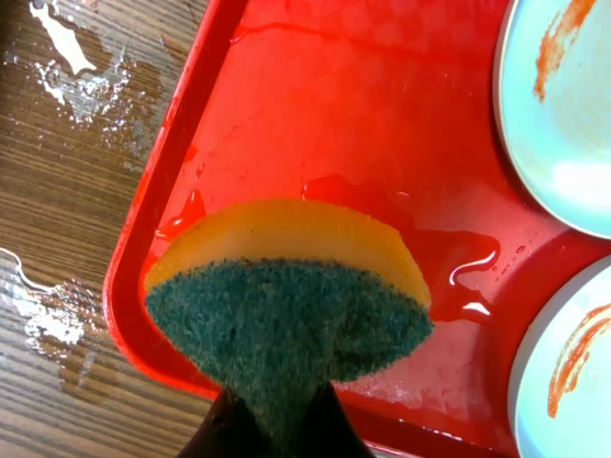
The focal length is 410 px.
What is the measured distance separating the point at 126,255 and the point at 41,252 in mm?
46

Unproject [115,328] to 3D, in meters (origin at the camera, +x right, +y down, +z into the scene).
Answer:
(-0.095, 0.050, 0.200)

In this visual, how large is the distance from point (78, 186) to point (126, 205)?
0.024 m

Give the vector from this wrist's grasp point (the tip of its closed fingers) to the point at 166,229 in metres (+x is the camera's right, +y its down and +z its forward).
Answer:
(-0.064, -0.034, 0.111)

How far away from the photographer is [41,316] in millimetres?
206

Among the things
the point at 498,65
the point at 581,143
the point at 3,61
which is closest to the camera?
the point at 3,61

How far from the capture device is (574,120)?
224 millimetres

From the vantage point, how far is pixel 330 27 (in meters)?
0.198

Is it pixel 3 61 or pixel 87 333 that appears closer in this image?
pixel 3 61

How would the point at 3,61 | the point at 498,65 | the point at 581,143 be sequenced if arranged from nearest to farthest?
the point at 3,61 < the point at 498,65 < the point at 581,143

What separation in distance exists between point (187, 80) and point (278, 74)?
0.044 metres

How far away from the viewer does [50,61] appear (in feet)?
0.594

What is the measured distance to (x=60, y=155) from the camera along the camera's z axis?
0.625 ft

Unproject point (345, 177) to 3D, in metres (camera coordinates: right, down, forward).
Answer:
(0.020, -0.027, 0.215)

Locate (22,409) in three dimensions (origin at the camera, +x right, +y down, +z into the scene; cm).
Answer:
(-15.5, 9.9, 21.5)

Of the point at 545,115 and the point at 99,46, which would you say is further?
the point at 545,115

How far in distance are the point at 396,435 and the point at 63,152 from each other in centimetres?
24.4

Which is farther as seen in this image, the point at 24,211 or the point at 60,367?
the point at 60,367

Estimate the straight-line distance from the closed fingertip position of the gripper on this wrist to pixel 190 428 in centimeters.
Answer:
17.4

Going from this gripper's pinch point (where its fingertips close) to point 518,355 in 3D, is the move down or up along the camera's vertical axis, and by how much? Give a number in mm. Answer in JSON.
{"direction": "down", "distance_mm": 42}

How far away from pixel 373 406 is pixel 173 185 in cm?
17.4

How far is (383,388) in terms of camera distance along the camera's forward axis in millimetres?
248

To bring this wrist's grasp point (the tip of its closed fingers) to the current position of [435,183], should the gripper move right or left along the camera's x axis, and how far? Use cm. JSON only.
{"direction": "right", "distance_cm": 7.6}

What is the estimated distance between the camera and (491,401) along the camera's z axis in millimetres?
263

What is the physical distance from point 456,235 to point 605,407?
0.537ft

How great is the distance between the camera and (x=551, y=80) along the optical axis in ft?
0.705

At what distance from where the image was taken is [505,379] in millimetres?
260
